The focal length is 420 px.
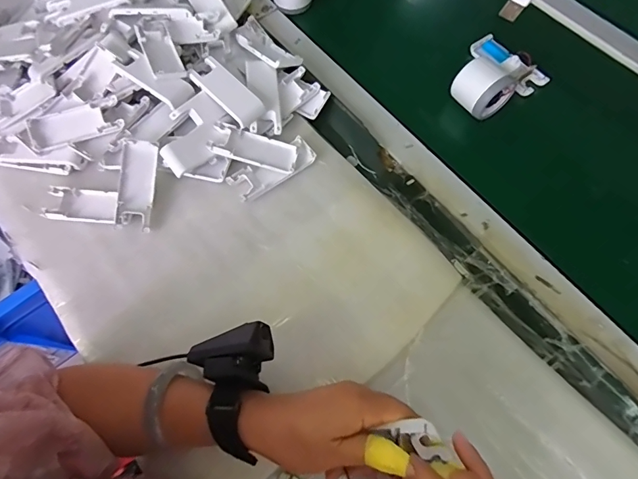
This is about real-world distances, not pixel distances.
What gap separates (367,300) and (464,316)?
99 millimetres

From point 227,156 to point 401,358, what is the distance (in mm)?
291

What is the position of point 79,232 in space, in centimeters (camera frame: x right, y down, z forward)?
(-27.0, -0.8, 45.7)

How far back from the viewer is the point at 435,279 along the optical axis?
43.8cm

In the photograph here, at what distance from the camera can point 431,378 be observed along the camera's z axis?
41.0 cm

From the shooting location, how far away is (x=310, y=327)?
0.42 metres

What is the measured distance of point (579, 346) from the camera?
422mm

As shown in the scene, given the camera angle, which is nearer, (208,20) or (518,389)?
(518,389)

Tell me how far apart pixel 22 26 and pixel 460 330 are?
2.229 feet

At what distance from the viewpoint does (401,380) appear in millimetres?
407

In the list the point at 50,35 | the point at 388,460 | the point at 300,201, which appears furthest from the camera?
the point at 50,35

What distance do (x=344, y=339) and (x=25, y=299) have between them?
379 millimetres

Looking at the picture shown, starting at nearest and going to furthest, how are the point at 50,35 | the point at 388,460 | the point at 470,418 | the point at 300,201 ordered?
the point at 388,460
the point at 470,418
the point at 300,201
the point at 50,35

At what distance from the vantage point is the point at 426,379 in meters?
0.41

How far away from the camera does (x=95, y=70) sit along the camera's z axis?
0.50 meters

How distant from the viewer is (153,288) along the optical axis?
1.442ft

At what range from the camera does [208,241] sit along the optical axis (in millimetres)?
459

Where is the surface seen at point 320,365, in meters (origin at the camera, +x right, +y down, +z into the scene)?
(0.001, 0.121, 0.402)

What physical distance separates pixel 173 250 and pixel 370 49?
1.749ft

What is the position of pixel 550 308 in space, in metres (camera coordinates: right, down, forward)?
(0.236, 0.071, 0.438)

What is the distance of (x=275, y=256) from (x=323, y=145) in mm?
155

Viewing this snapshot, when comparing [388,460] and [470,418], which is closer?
[388,460]

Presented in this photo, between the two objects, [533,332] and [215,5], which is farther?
[215,5]
